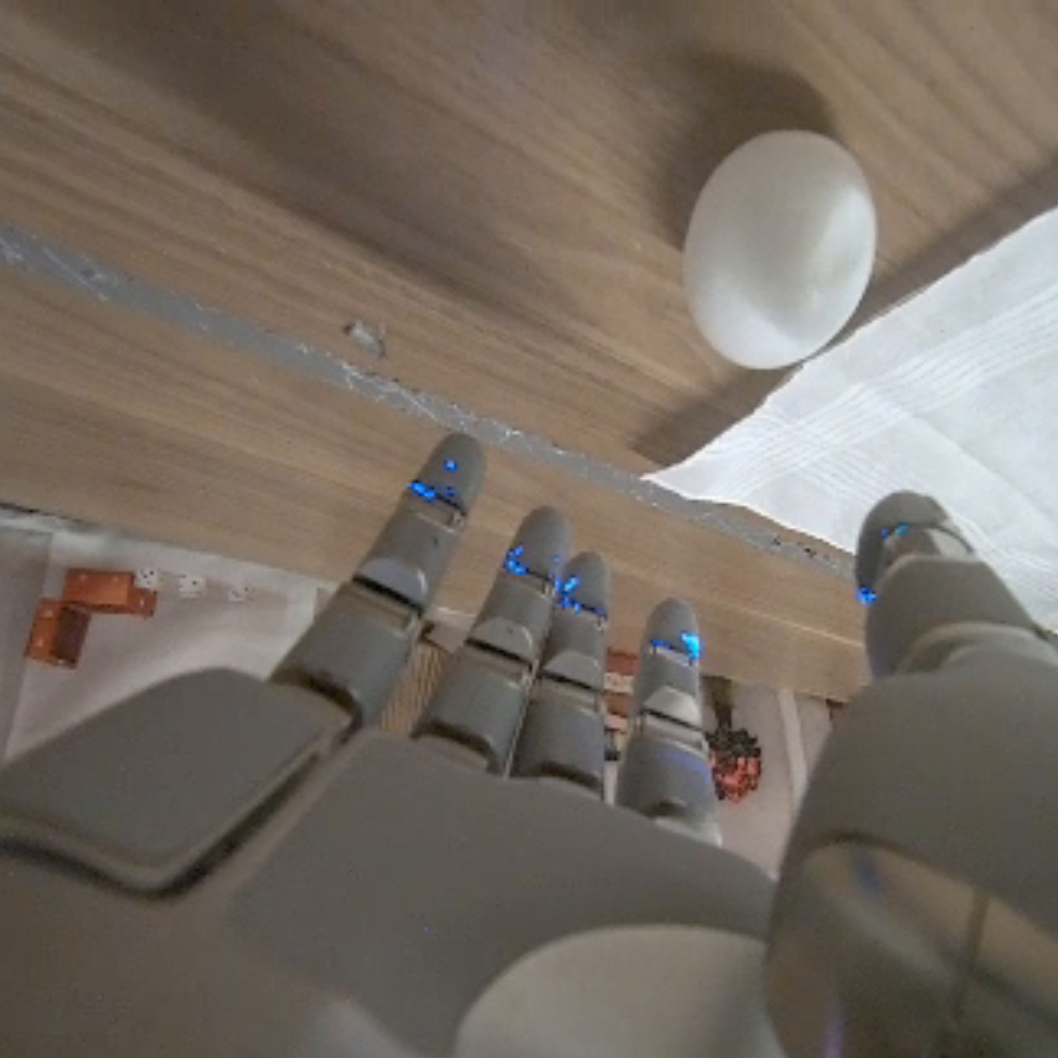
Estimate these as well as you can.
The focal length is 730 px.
- the egg width estimate: 4 cm
